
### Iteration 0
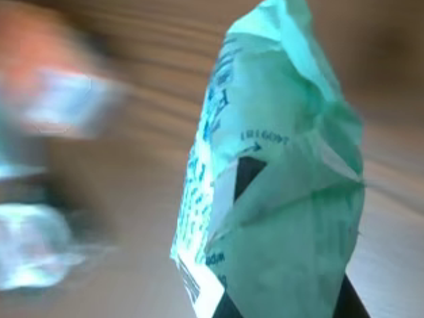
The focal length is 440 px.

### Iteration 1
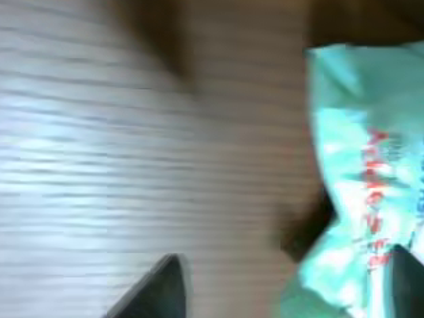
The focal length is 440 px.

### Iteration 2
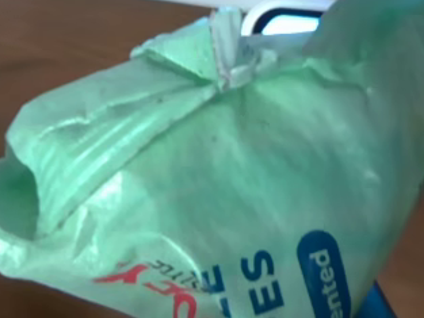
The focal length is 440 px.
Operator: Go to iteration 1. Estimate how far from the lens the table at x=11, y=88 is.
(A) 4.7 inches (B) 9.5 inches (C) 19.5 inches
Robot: A
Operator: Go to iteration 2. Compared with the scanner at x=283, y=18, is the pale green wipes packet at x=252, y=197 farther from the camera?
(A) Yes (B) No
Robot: B
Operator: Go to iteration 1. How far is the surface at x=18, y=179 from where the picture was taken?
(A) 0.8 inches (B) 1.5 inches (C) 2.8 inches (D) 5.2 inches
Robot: D
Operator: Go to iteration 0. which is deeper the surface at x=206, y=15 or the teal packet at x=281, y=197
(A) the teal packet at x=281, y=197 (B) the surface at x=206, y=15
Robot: B
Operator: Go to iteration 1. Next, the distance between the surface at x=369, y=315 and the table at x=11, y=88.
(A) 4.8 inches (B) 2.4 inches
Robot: A
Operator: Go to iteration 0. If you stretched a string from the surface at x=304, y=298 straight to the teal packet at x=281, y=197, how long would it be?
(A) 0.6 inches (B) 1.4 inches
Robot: A
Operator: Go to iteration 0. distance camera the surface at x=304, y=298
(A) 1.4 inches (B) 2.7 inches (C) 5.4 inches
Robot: B
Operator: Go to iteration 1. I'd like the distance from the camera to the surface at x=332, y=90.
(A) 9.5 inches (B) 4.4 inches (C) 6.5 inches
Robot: B
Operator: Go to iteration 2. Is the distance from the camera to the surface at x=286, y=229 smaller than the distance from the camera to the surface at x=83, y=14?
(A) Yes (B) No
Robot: A
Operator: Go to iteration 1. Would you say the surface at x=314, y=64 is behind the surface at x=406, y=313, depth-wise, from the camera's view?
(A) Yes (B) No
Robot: A
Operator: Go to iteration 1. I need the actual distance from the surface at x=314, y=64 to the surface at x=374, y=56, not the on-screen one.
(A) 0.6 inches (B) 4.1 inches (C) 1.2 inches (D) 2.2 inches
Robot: A
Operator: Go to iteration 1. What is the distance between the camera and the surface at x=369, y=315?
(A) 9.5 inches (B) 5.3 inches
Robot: B
